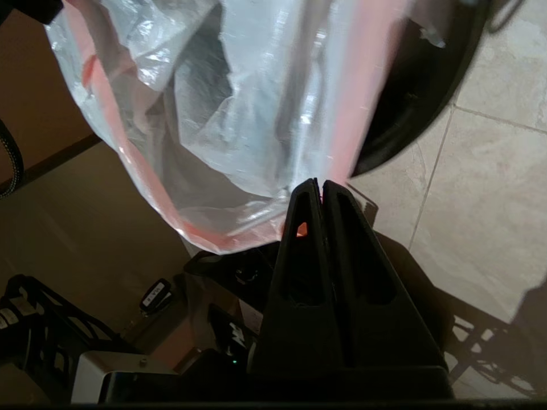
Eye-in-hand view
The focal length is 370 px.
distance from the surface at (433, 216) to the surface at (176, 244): 104.3 cm
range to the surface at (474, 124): 42.5 cm
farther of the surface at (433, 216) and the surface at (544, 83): the surface at (433, 216)
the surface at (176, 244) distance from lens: 138.8 cm
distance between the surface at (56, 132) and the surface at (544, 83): 75.9 cm
